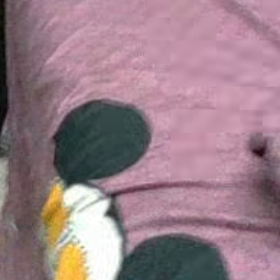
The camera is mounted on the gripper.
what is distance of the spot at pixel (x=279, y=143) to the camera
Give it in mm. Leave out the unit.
372

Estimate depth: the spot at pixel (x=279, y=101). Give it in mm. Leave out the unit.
512

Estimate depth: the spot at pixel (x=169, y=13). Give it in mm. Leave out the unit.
641

